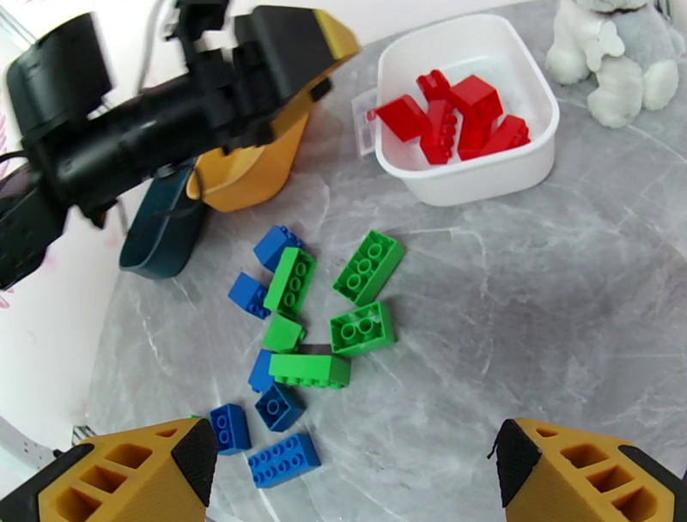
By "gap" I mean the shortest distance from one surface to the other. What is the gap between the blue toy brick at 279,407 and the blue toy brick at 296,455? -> 1.4 centimetres
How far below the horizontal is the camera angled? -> 48°
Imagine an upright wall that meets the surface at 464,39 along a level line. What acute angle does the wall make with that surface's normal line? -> 80°
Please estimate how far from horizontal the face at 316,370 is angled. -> 1°
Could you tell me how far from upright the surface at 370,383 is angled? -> 90°
